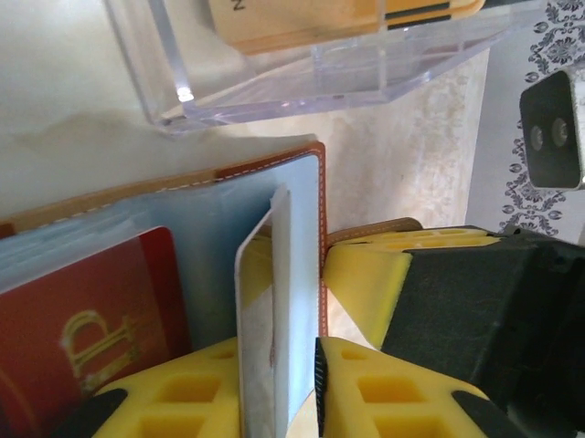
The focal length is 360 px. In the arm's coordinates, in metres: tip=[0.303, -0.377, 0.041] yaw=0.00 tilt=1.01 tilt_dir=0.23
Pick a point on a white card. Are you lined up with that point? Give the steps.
White card: at (258, 292)
Spot straight below the gripper: (280, 349)
Error right in the image ≈ -0.010 m
Error up in the image ≈ 0.021 m
Image right, in the arm's axes = (cos(yaw), sin(yaw)) = (cos(0.00), sin(0.00)) = (1.000, 0.000)
Image up, in the arm's axes = (-sin(yaw), cos(yaw)) = (0.000, 1.000)
Move = error right · image right + error up · image up = -0.010 · (1.000, 0.000) + 0.021 · (0.000, 1.000) = (-0.010, 0.021) m
Goal = tip + move = (0.303, -0.377) + (-0.010, 0.021) = (0.293, -0.356) m
Length of the move = √((-0.010)² + 0.021²) = 0.023 m
Lined up (within 0.02 m)? 0.023 ≥ 0.02, so no
